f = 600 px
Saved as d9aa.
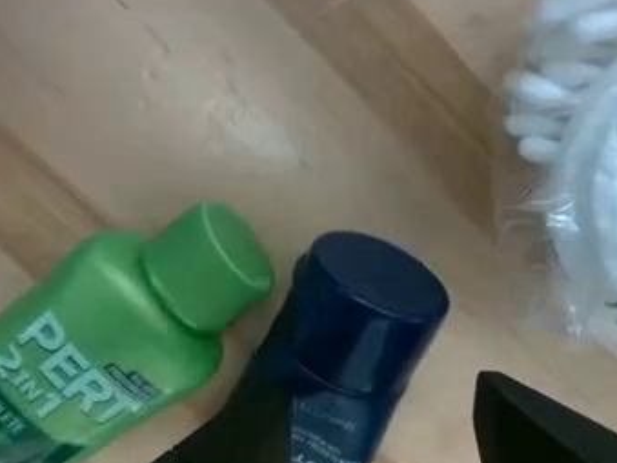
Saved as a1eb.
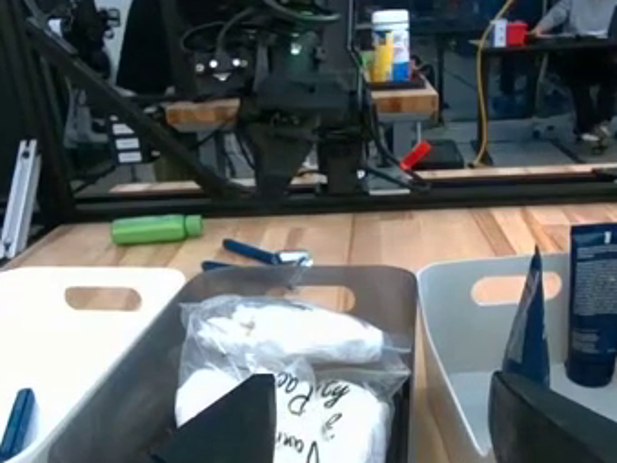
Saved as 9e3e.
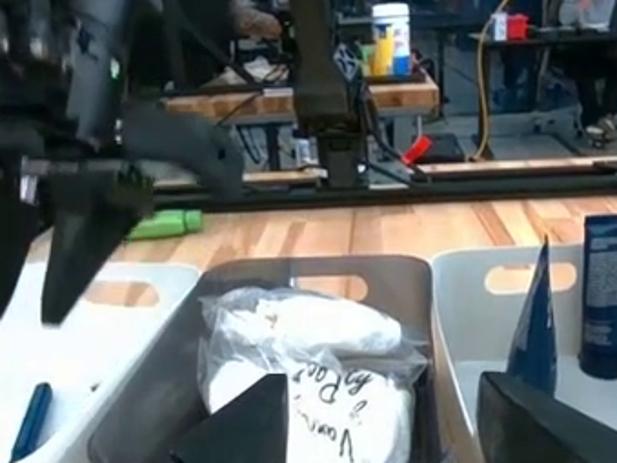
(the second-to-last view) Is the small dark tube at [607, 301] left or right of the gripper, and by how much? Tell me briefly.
Estimate: 0.149 m right.
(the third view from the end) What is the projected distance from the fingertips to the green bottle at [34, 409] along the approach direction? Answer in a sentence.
The green bottle at [34, 409] is 0.005 m ahead.
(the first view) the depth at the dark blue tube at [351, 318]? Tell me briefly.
Approximately 0.102 m.
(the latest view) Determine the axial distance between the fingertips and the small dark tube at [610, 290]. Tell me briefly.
Estimated 0.234 m.
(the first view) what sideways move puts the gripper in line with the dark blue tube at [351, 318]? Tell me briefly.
Close to 0.008 m left.
